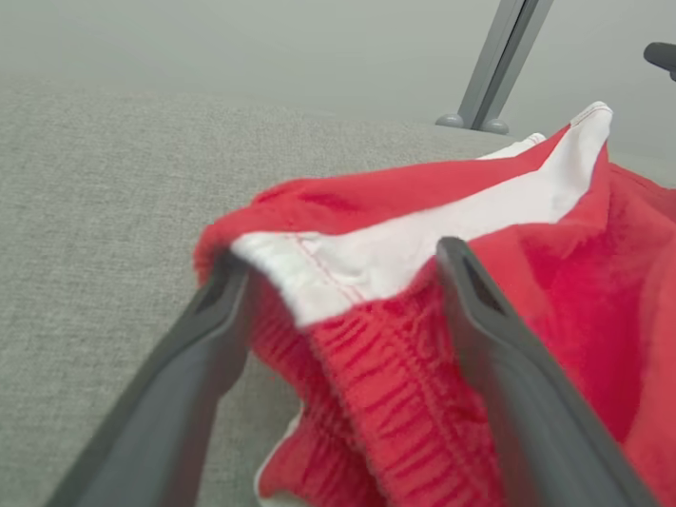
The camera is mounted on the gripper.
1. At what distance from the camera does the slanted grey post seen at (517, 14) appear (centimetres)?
The z-distance from the camera to the slanted grey post seen at (517, 14) is 54.2 cm.
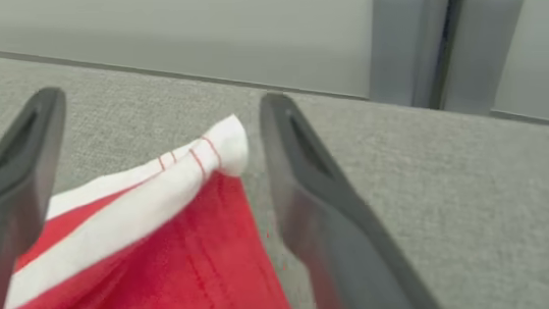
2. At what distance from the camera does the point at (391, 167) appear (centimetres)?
The z-distance from the camera to the point at (391, 167) is 19.7 cm.
